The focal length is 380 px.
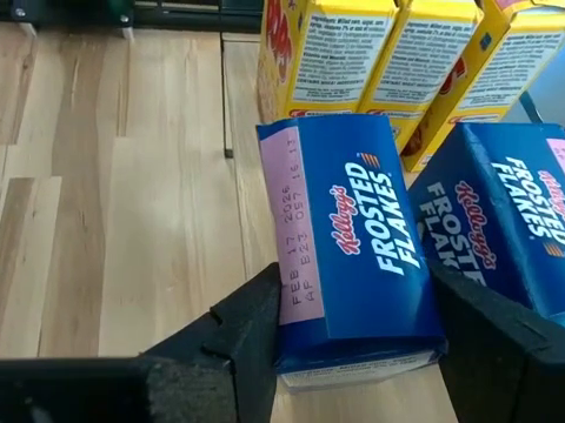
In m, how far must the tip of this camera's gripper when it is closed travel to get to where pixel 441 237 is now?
0.05

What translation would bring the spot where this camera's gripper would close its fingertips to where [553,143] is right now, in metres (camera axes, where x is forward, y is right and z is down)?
(0.015, 0.072, -0.042)

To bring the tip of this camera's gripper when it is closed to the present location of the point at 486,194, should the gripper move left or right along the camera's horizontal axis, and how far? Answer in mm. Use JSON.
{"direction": "right", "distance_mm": 42}

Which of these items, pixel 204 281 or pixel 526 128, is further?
pixel 204 281

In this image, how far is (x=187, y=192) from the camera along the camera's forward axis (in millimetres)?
403

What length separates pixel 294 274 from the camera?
0.296 ft

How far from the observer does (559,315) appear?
3.64 inches

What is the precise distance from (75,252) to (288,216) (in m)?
0.33

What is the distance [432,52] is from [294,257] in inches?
5.17

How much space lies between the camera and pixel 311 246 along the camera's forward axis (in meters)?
0.09

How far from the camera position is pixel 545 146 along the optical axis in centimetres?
12.1

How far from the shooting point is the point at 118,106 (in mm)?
445

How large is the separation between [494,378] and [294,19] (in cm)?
15.4

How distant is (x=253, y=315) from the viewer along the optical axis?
7.4 cm

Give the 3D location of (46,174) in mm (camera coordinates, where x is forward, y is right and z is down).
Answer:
(395, -229, -36)

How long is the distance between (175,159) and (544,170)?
0.36 metres

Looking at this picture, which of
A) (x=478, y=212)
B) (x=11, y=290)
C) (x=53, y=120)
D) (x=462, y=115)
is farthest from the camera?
(x=53, y=120)

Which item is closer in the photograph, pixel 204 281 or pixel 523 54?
pixel 523 54

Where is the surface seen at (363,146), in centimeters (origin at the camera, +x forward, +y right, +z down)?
(10.5, 2.3, -1.8)

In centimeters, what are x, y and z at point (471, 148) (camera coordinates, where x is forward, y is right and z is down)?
(12.0, 6.3, -2.1)

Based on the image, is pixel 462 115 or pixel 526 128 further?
pixel 462 115

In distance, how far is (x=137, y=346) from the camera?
33.0 centimetres

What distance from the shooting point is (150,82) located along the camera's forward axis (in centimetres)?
46.6

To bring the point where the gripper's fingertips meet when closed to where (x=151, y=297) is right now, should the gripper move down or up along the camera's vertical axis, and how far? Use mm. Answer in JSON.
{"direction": "down", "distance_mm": 58}

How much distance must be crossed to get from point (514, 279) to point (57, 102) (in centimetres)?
47.7

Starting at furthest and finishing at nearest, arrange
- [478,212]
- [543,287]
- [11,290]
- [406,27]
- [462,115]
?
[11,290] > [462,115] > [406,27] > [478,212] > [543,287]

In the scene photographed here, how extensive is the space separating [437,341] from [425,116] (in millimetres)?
172
